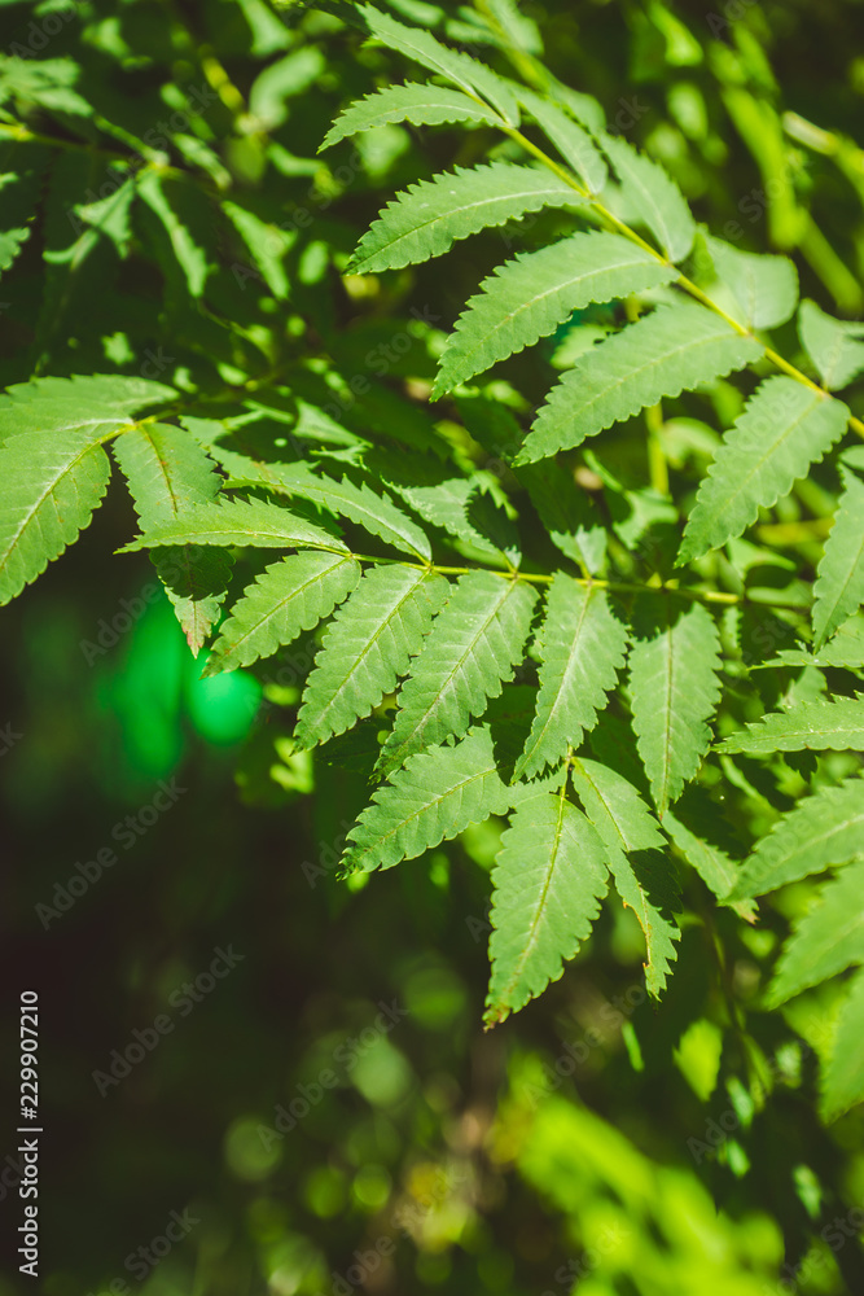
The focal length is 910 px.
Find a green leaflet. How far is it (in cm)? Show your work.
Pixel: (636, 373)
Edge pixels: (517, 459), (727, 324)
Apparent size = √((727 − 517)² + (459 − 324)²) = 250 px
Actual size ≈ 5.2 cm
Distance from the camera = focal length × actual size ÷ apparent size = 910 × 5.2 ÷ 250 = 18.9 cm
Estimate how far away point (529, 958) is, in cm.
15.6
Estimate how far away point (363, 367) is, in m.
0.243
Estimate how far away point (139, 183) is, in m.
0.234
